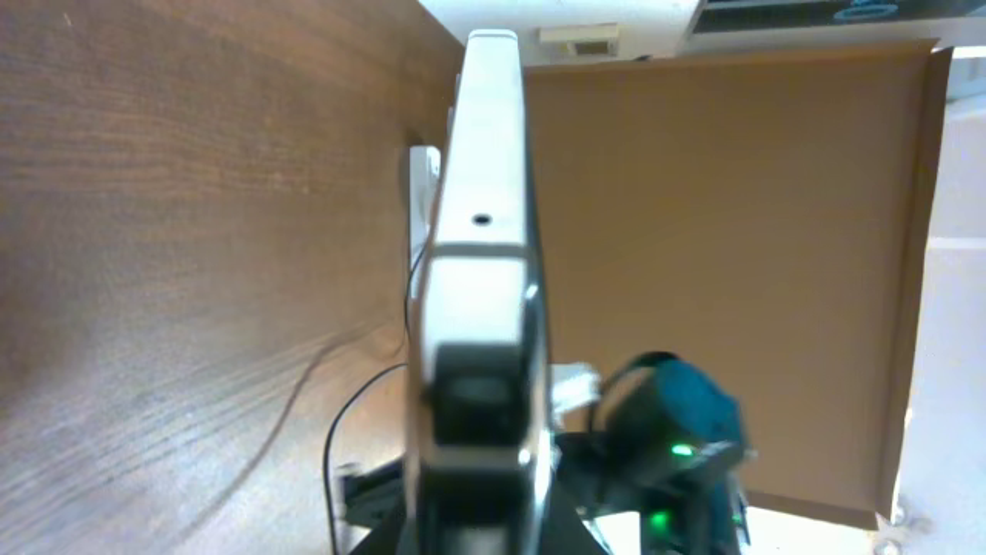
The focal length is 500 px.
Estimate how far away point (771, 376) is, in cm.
92.9
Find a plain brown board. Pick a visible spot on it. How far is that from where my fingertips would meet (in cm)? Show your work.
Where the fingertips would meet: at (489, 455), depth ≈ 9.5 cm
Plain brown board: at (734, 178), depth ≈ 91.6 cm
Forward = object depth - fingertip depth = 91.6 - 9.5 = 82.1 cm
Right of the fingertips ≈ 44.2 cm
Down from the fingertips ≈ -21.9 cm
Total distance = √(forward² + right² + down²) = √(82.1² + 44.2² + (-21.9)²) = 95.8 cm
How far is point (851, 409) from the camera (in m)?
0.896
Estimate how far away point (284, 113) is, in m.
0.406
